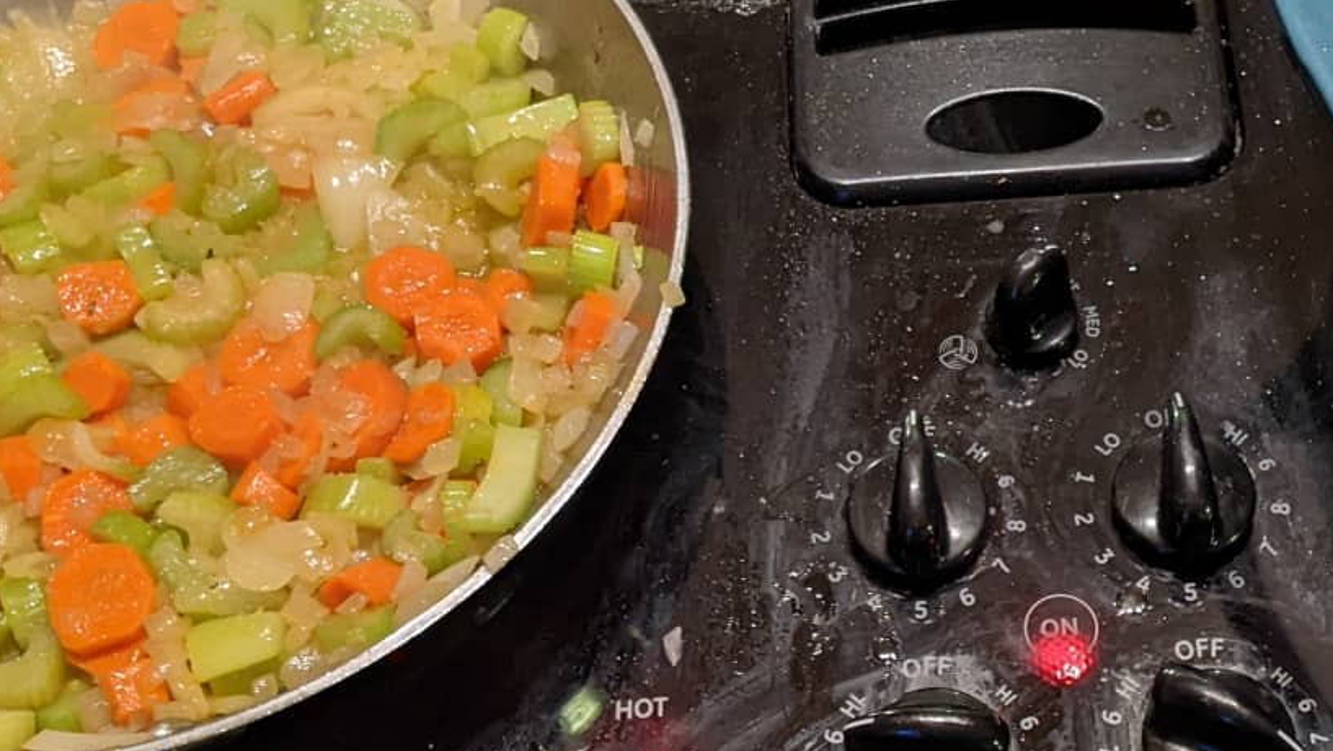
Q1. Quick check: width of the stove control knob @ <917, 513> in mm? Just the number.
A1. 44

